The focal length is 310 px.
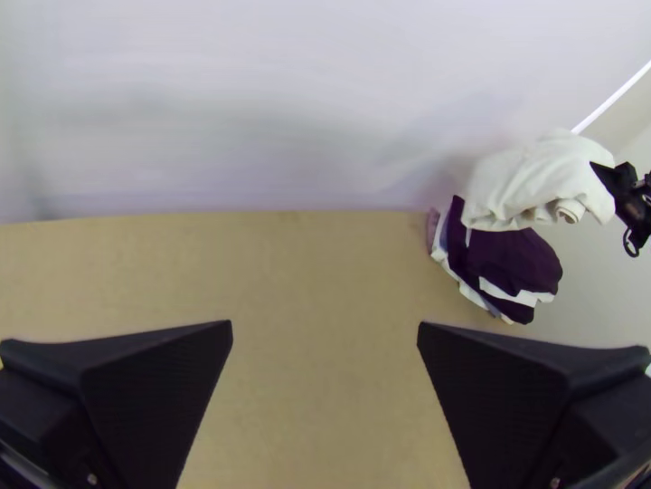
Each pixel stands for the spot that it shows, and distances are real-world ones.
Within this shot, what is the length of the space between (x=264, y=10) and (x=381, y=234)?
0.473 m

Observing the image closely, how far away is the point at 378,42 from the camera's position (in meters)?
0.380

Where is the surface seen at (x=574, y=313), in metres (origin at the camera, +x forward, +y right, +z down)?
(1.296, 1.388, 0.376)

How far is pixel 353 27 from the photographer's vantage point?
1.139 feet

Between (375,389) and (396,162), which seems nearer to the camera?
(375,389)

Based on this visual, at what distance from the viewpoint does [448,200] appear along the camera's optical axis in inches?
37.10

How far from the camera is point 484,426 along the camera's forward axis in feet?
0.208

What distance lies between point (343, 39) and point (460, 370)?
42.5 cm

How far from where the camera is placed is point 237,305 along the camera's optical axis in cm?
42.6

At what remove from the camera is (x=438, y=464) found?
429 mm

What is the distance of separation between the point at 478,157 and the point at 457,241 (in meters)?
0.302

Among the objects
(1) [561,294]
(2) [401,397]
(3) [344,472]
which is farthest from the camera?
(1) [561,294]

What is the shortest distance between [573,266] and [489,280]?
4.254 feet

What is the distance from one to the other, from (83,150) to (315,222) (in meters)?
0.423

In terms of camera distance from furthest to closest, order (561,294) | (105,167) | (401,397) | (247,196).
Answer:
1. (561,294)
2. (247,196)
3. (401,397)
4. (105,167)

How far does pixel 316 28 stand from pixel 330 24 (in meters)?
0.020

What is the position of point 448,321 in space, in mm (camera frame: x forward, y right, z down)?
(609, 261, 160)

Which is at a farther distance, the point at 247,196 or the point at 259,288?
the point at 247,196

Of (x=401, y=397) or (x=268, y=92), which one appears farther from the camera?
(x=401, y=397)

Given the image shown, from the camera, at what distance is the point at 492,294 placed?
627 millimetres

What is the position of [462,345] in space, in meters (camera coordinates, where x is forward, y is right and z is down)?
(0.078, 0.038, 0.028)

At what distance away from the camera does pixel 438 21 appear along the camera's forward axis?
357 millimetres

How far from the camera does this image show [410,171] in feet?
2.382
